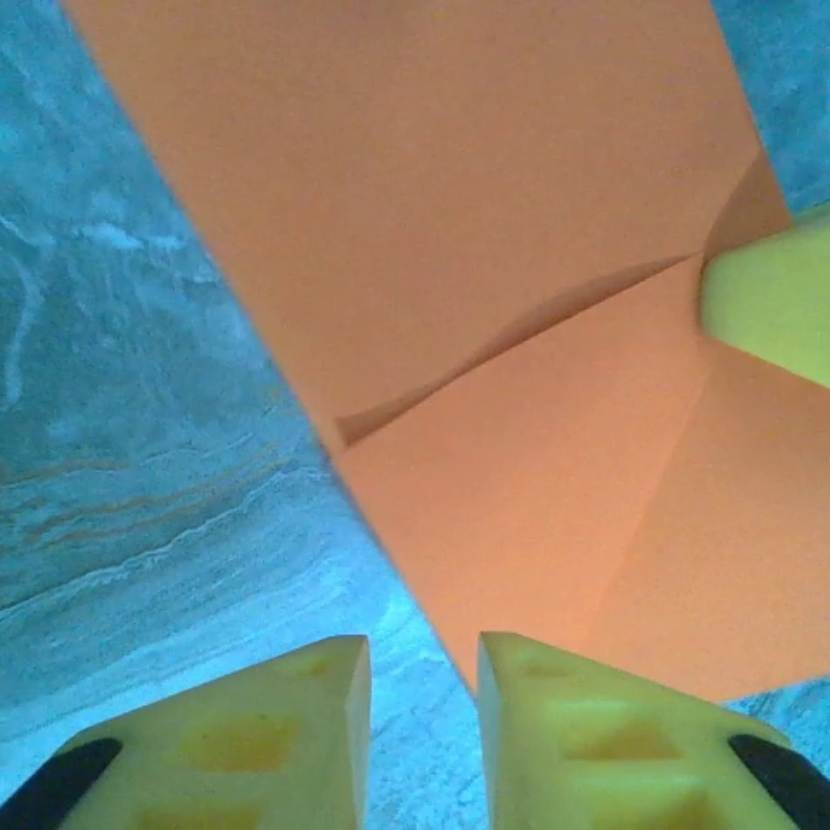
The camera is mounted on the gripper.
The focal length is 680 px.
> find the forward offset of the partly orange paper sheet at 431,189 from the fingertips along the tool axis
In the pointing direction, the distance still to close between the jaws and the partly orange paper sheet at 431,189 is 6.8 cm.
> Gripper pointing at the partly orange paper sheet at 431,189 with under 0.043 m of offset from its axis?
No.
